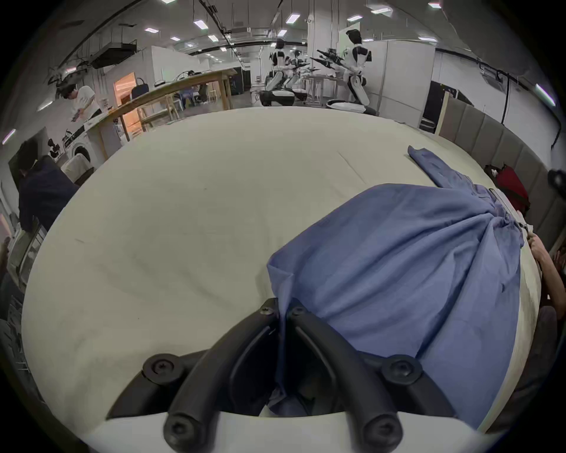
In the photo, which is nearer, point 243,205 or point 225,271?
point 225,271

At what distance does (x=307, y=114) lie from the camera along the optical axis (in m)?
0.540

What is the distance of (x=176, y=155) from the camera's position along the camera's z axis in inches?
11.89

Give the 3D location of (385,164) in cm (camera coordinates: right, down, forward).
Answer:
(19.3, -11.7, 26.4)

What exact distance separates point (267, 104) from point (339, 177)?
3520mm

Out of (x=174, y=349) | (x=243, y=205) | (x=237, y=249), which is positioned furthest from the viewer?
(x=243, y=205)

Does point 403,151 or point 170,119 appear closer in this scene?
point 403,151

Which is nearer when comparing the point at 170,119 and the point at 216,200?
the point at 216,200

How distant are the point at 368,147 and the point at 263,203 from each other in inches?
11.60

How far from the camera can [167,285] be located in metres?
0.115

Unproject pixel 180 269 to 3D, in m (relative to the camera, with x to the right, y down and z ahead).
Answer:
(-0.090, 0.037, 0.126)

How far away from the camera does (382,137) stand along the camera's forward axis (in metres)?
0.399

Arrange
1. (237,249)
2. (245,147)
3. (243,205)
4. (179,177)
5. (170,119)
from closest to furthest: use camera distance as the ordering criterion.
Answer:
(237,249) < (243,205) < (179,177) < (245,147) < (170,119)

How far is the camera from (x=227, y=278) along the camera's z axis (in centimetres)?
12.4

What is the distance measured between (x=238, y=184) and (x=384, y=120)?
871mm

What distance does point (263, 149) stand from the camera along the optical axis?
28.6 centimetres

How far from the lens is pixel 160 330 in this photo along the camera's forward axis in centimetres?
9.0

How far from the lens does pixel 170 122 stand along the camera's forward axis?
2.114 ft

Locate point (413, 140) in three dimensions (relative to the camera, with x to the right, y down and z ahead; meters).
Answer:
(0.492, -0.327, 0.449)

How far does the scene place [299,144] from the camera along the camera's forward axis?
0.304 m

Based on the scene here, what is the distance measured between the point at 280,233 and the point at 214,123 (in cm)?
54.5

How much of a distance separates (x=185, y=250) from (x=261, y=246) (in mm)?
73
